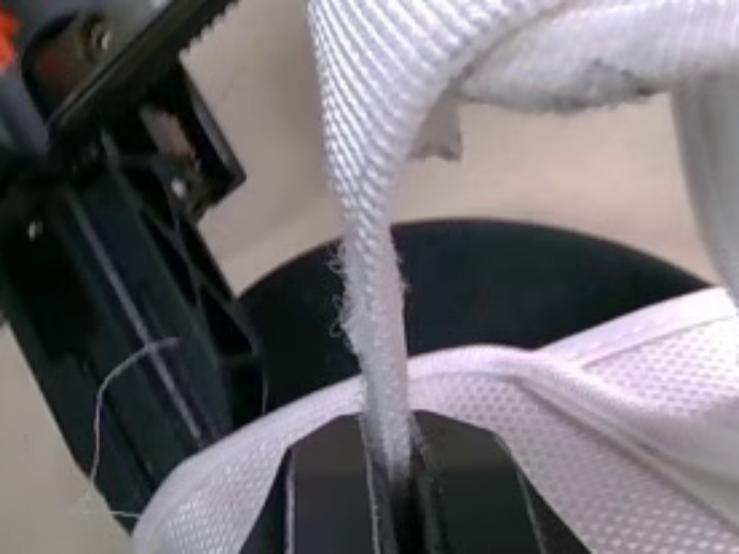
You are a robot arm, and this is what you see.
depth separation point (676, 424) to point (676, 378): 0.024 meters.
